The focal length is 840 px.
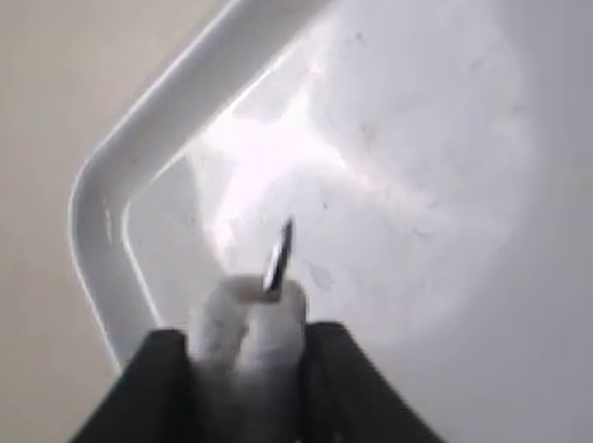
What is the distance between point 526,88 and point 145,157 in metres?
0.12

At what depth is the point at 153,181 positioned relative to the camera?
0.844 ft

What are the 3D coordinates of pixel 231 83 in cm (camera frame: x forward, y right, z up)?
(23.0, -1.8, 3.8)

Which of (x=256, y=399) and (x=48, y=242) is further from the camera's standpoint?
(x=48, y=242)

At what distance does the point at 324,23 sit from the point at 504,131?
2.13 inches

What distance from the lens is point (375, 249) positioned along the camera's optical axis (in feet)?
0.68

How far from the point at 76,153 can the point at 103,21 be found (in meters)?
0.05

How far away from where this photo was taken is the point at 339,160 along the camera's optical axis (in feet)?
0.69

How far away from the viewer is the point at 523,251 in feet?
0.60

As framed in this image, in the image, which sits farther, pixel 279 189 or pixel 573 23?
pixel 279 189

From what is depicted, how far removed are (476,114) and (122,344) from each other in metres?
0.14

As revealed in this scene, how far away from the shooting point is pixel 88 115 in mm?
275

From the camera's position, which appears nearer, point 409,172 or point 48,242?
point 409,172

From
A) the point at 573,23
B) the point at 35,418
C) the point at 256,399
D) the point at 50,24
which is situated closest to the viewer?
the point at 256,399

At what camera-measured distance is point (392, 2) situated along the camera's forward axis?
0.642 ft

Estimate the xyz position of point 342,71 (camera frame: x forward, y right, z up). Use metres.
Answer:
(0.207, 0.011, 0.037)

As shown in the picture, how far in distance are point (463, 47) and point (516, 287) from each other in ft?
0.17

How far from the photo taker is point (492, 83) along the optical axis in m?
0.18

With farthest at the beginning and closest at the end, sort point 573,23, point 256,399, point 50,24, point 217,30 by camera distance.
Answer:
point 50,24, point 217,30, point 573,23, point 256,399

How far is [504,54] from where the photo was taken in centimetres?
18.1

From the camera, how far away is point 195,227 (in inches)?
9.77

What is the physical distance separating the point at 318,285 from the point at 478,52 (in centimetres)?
7.3

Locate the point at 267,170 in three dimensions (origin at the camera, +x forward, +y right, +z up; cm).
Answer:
(22.7, -0.8, 1.4)
